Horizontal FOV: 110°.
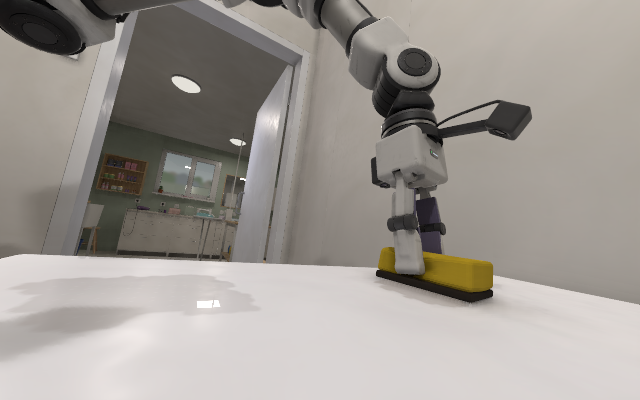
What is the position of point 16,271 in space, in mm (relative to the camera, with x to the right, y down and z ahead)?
(-159, 37, 117)

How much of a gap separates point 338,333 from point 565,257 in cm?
49.4

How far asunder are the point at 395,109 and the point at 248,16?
1.544 m

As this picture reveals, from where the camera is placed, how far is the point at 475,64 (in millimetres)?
567

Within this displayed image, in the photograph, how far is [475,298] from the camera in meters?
0.173

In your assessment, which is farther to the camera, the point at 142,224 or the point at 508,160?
the point at 142,224

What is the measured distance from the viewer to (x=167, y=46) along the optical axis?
2238 mm

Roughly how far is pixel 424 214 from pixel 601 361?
0.572ft

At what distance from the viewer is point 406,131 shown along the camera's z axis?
0.766 ft

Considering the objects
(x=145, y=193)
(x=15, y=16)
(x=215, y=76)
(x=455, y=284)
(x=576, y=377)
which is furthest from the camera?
(x=145, y=193)

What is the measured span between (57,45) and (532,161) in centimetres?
87.2

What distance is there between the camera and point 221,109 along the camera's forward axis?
3.393m

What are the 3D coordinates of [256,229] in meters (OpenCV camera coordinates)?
(-0.438, 0.203, 1.546)

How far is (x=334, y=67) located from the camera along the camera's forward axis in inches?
50.19

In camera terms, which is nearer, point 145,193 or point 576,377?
point 576,377

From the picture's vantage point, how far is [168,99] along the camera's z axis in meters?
3.292

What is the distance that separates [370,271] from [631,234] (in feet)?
1.292

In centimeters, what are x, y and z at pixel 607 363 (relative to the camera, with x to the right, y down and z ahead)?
(12.3, 7.0, 9.6)

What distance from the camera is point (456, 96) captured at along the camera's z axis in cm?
59.6

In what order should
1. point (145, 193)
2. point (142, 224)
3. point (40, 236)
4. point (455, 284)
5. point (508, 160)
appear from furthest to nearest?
point (145, 193) > point (142, 224) > point (40, 236) > point (508, 160) > point (455, 284)

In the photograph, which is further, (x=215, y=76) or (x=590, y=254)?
(x=215, y=76)

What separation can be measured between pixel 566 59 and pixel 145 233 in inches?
214.72

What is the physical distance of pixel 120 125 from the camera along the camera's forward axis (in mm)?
4504
